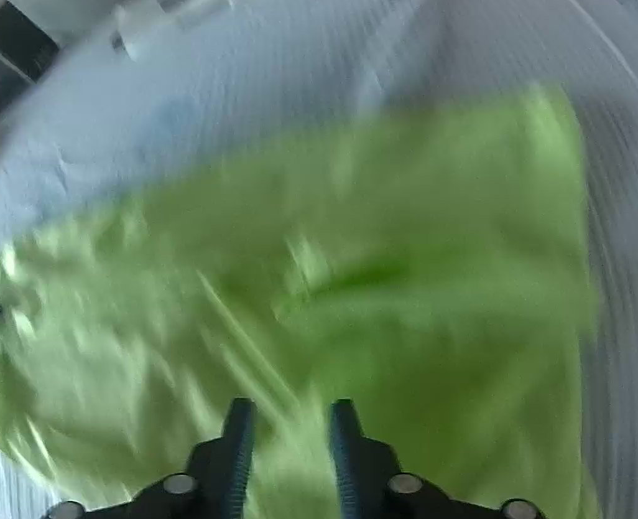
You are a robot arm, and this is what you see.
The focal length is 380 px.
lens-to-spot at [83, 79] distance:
42.9 centimetres
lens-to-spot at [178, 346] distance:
22.6 centimetres
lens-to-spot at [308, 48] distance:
30.0 centimetres
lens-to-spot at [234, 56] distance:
32.6 centimetres
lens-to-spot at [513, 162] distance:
21.3 centimetres
